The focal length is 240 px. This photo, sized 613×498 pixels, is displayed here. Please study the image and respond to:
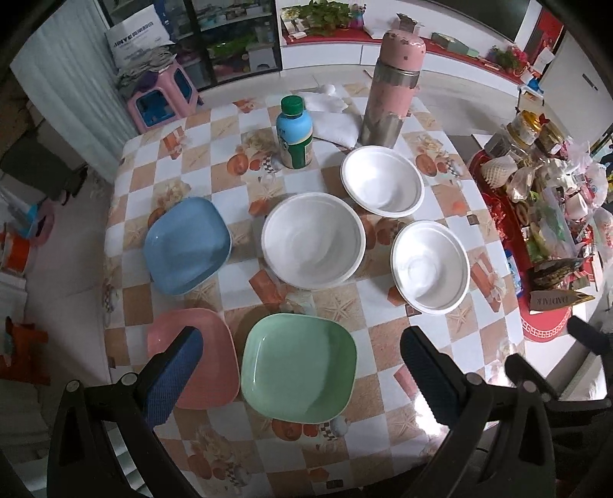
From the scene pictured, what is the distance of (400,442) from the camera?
25.0 centimetres

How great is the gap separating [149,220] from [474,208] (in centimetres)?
59.3

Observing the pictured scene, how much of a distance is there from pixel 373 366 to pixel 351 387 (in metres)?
0.049

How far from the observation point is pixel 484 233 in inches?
12.82

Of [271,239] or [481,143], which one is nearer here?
[271,239]

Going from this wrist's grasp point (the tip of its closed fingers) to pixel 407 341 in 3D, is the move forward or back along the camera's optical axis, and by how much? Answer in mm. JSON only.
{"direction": "back", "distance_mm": 33}

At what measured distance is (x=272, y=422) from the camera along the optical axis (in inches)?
10.59

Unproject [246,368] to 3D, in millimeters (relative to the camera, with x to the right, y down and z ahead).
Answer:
(-72, 142, 284)

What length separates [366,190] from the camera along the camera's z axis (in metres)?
0.359

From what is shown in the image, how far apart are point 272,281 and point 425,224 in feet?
0.757

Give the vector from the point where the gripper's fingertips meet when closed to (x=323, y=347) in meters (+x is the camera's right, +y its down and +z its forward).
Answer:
(0.030, 0.080, 0.166)

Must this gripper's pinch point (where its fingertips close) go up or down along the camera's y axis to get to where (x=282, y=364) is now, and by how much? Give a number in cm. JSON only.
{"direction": "down", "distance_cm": 10.2}

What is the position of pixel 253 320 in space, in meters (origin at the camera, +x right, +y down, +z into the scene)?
(-0.064, 0.080, 0.310)

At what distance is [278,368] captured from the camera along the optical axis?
29.1cm

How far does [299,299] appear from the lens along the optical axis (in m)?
0.317

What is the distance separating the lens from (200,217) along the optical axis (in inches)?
13.73

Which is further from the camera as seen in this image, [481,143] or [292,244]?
[481,143]

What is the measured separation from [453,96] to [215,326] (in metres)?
2.141

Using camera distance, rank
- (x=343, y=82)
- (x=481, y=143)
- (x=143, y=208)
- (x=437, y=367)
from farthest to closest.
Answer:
(x=343, y=82), (x=481, y=143), (x=143, y=208), (x=437, y=367)

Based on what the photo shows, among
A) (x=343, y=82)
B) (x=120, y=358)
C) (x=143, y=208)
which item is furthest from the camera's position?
(x=343, y=82)

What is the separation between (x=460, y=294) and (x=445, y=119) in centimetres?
150.7

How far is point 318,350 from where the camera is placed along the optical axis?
29.6cm

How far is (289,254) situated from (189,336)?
0.236 metres

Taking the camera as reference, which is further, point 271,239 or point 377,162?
point 377,162

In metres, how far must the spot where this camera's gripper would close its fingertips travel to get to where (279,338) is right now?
0.186

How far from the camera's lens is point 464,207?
34.2cm

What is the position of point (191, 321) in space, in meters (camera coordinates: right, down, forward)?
(-0.150, 0.082, 0.293)
